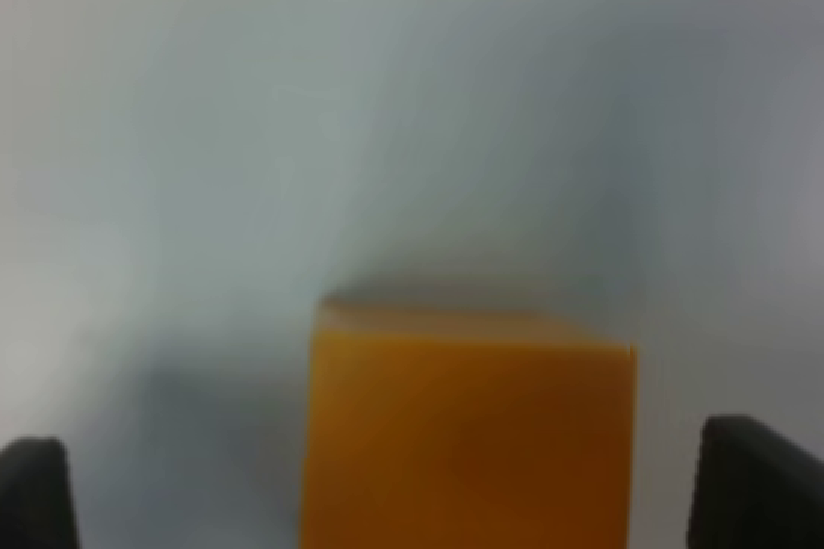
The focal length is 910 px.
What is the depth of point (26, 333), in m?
0.15
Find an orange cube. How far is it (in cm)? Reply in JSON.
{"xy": [469, 459], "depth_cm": 10.6}
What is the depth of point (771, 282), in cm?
14.8
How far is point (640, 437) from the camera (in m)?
0.15
